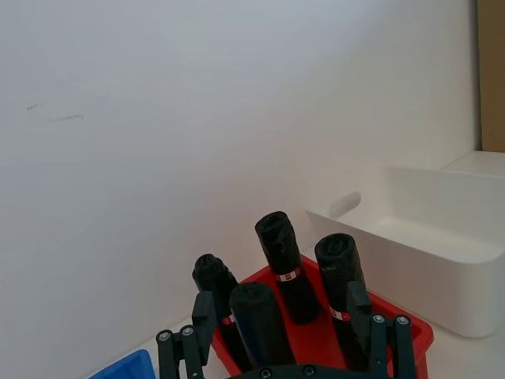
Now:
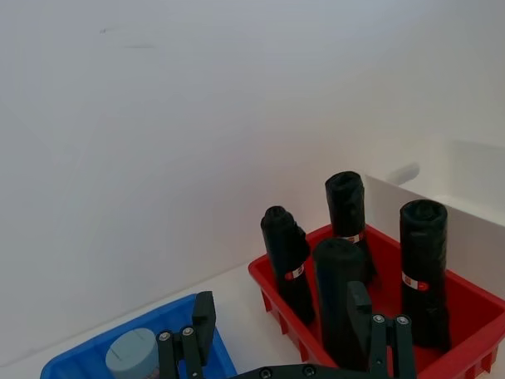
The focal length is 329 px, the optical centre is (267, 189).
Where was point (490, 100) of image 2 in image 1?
[420, 125]
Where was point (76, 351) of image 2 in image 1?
out of view
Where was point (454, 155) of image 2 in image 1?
[390, 181]
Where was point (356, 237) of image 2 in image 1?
[293, 273]
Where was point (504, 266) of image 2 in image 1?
[426, 285]
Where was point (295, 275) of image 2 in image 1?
[232, 319]
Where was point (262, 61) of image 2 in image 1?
[191, 116]
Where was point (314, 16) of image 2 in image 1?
[237, 71]
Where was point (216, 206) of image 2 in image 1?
[163, 257]
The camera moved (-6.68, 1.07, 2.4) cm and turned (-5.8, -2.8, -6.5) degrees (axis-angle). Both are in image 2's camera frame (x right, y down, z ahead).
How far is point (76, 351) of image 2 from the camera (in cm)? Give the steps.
Same point in image 1: out of view, so can't triangulate
Depth by eye ≈ 34.8 cm
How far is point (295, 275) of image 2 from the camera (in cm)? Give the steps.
Same point in image 1: (232, 319)
Lens distortion: small
Without the rotation = (232, 319) rotated by (5.8, 2.8, 6.5) degrees = (237, 278)
Parallax in x = 237 - 295 = -58 px
Pixels from centre = 237 - 267 = -30 px
Depth = (focal length · move right - pixels from centre · move ahead) / parallax = (329 · (-6.68) - (-30) · 2.4) / (-58) = (-2197.72 - (-72)) / (-58) = -2125.72 / (-58) = 36.7 cm
